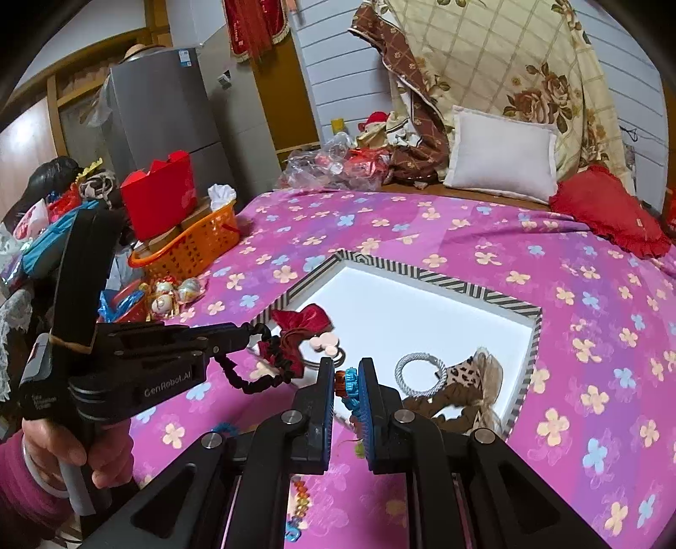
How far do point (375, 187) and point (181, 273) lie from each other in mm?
630

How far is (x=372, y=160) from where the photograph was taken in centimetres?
86.4

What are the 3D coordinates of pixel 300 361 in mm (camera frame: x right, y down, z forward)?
(-48, 74, 305)

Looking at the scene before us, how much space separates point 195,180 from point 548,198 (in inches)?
60.76

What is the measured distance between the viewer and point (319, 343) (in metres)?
0.322

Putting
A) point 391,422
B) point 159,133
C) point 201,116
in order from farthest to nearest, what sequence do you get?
point 201,116 > point 159,133 > point 391,422

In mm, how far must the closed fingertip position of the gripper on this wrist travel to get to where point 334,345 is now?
188

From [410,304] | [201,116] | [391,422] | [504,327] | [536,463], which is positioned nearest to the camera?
[391,422]

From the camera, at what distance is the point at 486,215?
1.615 feet

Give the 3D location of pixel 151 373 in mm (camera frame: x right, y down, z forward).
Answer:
(-94, 36, 101)

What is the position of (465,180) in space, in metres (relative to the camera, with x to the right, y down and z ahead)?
(0.417, -0.398, 0.729)

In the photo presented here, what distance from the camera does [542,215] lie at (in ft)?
1.444

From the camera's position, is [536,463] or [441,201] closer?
[536,463]

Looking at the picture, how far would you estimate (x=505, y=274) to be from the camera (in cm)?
35.9

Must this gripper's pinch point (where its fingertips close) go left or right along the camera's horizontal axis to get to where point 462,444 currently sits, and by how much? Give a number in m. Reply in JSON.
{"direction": "right", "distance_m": 0.037}

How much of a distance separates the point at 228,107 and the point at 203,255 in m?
1.411

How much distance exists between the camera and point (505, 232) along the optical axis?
428 mm

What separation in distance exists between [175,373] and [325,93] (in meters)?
1.368

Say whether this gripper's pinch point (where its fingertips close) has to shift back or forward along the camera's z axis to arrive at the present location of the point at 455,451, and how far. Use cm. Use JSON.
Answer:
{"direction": "back", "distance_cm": 6.6}

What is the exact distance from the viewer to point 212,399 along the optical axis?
29.5cm

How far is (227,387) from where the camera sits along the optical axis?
308mm

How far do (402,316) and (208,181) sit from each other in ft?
4.407

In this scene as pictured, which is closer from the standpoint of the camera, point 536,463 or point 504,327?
point 536,463

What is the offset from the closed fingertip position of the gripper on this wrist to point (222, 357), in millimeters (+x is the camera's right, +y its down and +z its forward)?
(-93, 8, 56)

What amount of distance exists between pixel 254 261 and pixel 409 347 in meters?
0.402

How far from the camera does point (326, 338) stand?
1.074 feet

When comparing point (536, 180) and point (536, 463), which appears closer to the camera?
point (536, 463)
